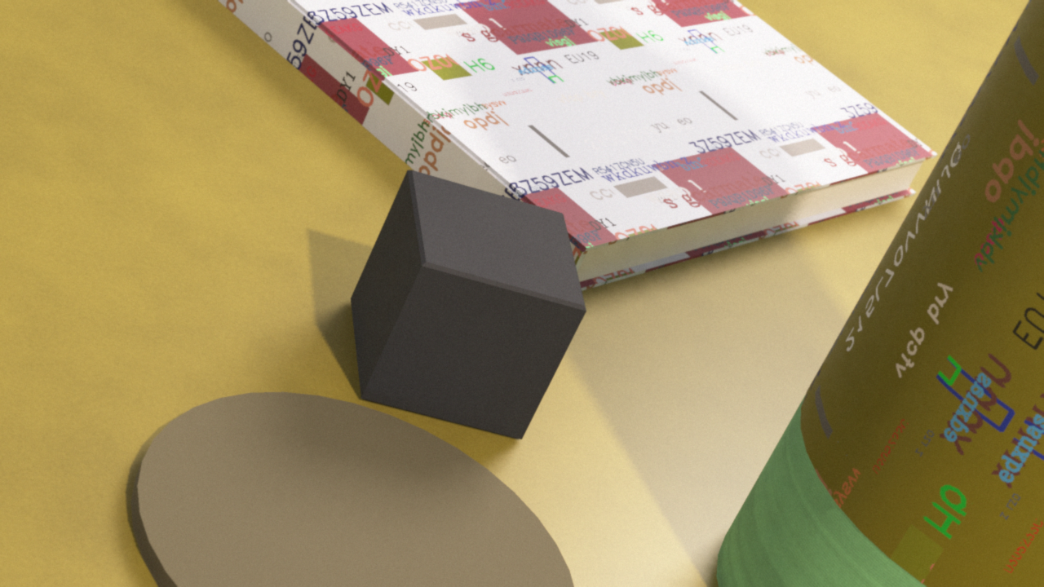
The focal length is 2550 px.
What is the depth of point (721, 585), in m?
0.52
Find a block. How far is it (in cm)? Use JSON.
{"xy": [465, 306], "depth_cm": 51.4}
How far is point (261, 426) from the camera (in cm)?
49.6
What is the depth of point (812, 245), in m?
0.66
